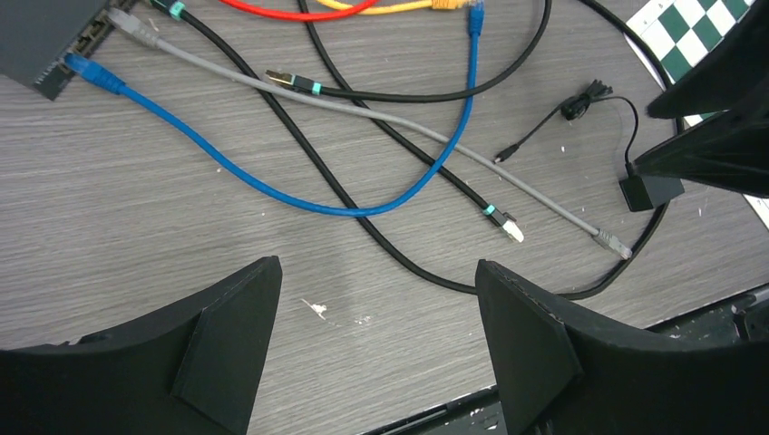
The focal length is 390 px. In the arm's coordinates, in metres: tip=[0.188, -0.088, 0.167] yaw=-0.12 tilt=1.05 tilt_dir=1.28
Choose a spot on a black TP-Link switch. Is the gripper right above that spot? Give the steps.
Black TP-Link switch: pixel (49, 27)
Spot straight below the gripper: (321, 273)
Gap right in the picture ≈ -0.180 m
Gap up in the picture ≈ 0.155 m
Picture right, in the arm's axes = (cos(yaw), sin(yaw)) = (cos(-0.12), sin(-0.12)) = (0.993, -0.120)
Picture up, in the arm's axes = (-sin(yaw), cos(yaw)) = (0.120, 0.993)
Move = gap right * picture right + gap up * picture up = -0.180 * (0.993, -0.120) + 0.155 * (0.120, 0.993) = (-0.160, 0.176) m
Target = tip + move = (0.188, -0.088) + (-0.160, 0.176) = (0.028, 0.088) m
Length of the move = sqrt((-0.160)^2 + 0.176^2) = 0.238 m
Lined up (within 0.02 m)? 0.238 >= 0.02, so no
